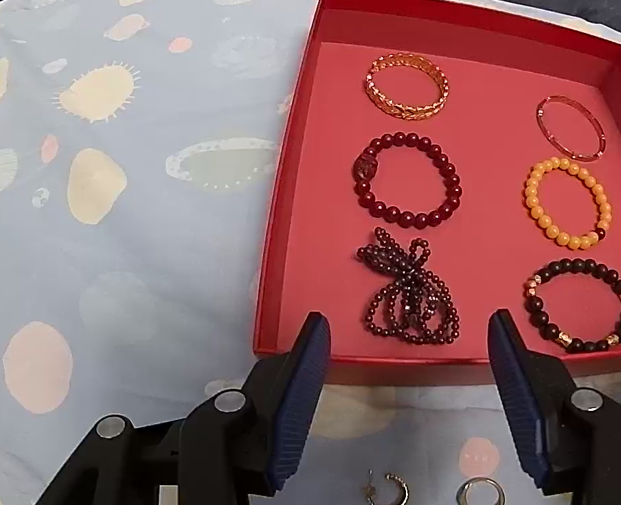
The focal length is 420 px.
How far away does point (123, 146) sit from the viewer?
239 millimetres

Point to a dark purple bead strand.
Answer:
[410, 296]

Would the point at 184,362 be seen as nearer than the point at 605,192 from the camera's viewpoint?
Yes

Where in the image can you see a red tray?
(297, 121)

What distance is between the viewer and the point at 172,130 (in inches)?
9.64

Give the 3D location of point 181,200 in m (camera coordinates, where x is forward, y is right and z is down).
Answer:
(0.220, -0.070, -0.026)

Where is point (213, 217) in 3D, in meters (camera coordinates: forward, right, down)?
(0.216, -0.050, -0.017)

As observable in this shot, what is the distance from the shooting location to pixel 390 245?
202 millimetres

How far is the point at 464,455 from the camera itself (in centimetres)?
16.0

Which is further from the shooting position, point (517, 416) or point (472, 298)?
point (472, 298)

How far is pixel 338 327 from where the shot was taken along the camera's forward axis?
0.188 meters

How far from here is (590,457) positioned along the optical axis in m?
0.056

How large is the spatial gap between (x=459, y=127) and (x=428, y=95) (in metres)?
0.032

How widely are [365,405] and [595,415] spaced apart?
0.117 meters

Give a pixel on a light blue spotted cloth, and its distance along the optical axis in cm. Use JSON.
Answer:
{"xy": [63, 210], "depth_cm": 21.6}

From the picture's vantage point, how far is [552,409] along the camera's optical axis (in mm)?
71

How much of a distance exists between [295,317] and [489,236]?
0.110 meters

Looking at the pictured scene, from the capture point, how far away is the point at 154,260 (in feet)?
0.665

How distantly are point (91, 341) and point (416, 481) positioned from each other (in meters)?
0.160

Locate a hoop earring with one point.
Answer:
(387, 492)

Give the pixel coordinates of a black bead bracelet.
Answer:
[582, 306]

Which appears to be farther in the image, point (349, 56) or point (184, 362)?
point (349, 56)
